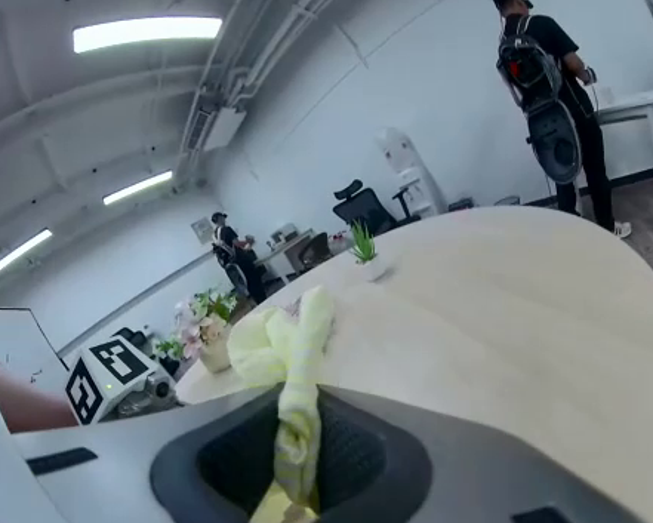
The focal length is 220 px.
Of the point at (416, 114) and the point at (134, 268), the one farther from the camera is the point at (134, 268).
The z-distance from the camera to the point at (102, 331) is 2.89 metres.
From where the picture was taken, the point at (111, 317) is about 3.07 metres away.
Measured from the camera, the point at (320, 199) is 3.48 metres away.
Of the point at (490, 323) and the point at (270, 95), the one farther from the camera is the point at (270, 95).
